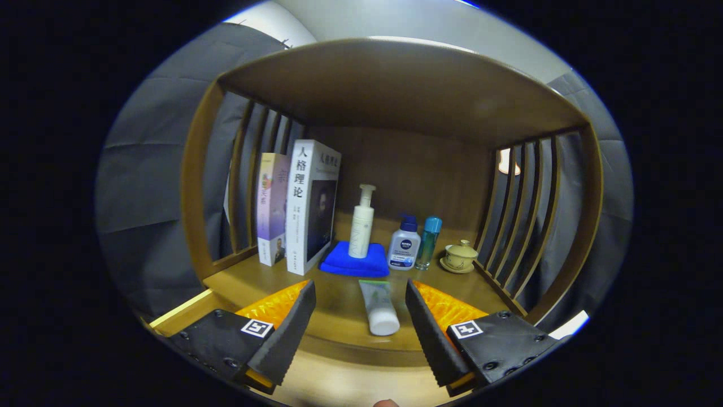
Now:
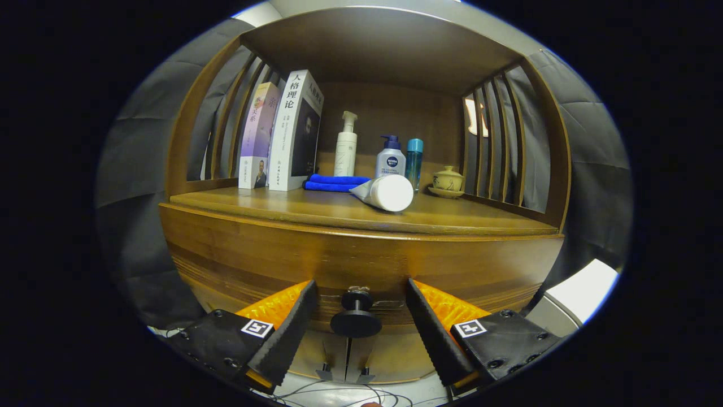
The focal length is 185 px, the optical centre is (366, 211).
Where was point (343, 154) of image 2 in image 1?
[358, 232]
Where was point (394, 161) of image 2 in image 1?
[408, 244]
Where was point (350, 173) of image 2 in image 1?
[364, 249]
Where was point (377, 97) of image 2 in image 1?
[401, 151]
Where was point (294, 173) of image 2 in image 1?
[309, 255]
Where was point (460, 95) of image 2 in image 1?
[495, 148]
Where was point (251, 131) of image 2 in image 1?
[264, 216]
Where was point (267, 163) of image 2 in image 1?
[284, 244]
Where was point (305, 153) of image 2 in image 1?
[321, 229]
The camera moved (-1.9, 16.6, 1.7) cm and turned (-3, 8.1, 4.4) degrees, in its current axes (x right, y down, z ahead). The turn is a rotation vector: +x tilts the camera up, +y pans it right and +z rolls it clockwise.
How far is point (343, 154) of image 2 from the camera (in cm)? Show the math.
Match in image 1: (358, 232)
Lens distortion: too large to triangulate
Estimated depth ≈ 36.2 cm
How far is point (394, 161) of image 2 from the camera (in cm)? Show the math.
Match in image 1: (408, 244)
Lens distortion: too large to triangulate
Estimated depth ≈ 35.9 cm
